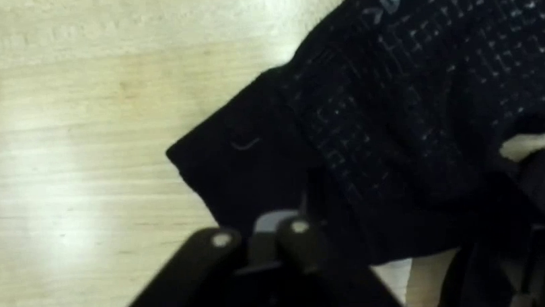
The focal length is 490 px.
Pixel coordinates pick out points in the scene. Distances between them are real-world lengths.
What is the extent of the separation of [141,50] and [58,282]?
116 mm

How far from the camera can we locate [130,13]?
0.659 feet

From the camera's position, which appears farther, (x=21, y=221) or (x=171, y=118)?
(x=21, y=221)

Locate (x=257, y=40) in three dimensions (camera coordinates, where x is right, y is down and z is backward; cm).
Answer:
(-0.6, -4.4, -19.5)

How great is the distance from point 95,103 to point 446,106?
0.465 ft

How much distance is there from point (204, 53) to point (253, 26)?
2.3cm

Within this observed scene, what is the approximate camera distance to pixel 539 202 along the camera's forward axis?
0.161 metres

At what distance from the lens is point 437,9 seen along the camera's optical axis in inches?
6.18

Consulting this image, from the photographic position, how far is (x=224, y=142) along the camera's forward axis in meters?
0.190

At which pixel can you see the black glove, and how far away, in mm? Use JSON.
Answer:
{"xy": [424, 78], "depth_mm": 163}

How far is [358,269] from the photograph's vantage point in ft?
0.322

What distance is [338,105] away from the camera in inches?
7.09

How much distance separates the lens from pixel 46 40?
209 millimetres

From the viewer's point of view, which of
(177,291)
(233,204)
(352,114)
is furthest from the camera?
(233,204)

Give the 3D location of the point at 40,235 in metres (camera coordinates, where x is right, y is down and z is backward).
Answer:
(-0.104, 0.037, -0.234)

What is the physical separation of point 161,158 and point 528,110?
144 millimetres

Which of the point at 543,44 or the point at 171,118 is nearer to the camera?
the point at 543,44

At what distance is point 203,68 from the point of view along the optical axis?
20.2 centimetres
